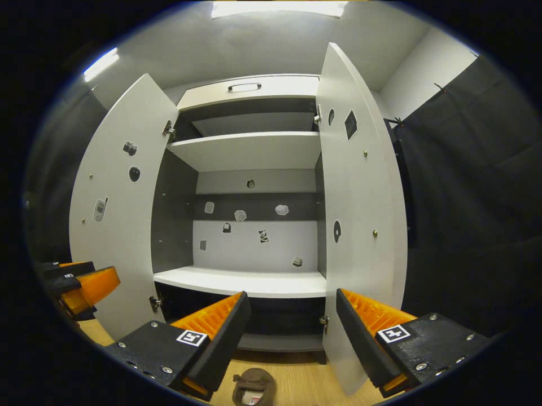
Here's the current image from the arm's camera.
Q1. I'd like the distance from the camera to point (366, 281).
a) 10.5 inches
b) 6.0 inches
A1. b

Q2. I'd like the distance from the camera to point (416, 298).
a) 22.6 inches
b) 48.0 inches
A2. a

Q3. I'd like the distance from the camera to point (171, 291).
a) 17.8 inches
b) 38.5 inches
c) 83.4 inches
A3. a

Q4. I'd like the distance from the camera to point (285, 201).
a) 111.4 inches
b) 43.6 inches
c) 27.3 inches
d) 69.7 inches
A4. c

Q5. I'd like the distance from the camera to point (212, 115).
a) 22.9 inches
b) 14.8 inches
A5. a

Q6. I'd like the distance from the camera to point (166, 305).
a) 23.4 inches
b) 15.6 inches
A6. b

